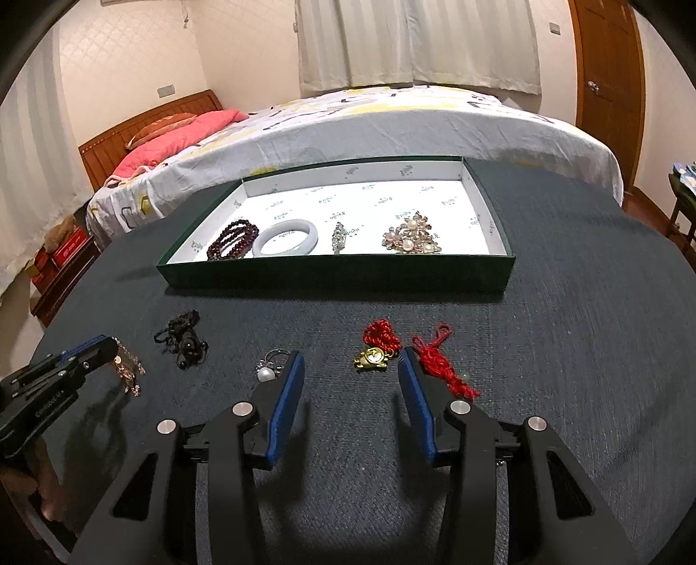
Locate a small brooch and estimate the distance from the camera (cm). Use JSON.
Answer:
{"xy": [338, 237], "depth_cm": 25.2}

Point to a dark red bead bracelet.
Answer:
(233, 246)

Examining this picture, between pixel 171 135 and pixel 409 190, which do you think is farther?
pixel 171 135

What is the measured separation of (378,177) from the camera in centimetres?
33.4

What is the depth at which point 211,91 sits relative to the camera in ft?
5.13

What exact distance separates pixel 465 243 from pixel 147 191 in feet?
3.24

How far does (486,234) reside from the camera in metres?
0.21

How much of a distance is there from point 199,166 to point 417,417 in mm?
790

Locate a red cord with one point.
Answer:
(380, 335)

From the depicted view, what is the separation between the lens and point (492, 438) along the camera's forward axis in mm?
60

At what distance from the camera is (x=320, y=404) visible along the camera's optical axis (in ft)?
0.47

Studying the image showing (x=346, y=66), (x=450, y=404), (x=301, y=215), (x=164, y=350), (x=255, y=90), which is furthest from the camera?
(x=255, y=90)

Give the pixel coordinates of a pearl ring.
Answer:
(268, 370)

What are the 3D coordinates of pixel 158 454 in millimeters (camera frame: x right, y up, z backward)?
(-55, -46, -50)

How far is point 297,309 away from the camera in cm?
20.0

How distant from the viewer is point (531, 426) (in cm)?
6.2

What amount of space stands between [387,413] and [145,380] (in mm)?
201

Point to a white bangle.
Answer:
(287, 244)

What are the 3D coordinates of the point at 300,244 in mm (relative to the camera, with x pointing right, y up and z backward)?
(-48, 44, -245)

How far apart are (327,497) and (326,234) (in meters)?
0.23

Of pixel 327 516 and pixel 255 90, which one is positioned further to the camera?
pixel 255 90

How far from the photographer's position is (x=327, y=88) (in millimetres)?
1468

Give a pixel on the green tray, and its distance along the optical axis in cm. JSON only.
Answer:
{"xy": [335, 272], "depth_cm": 18.8}
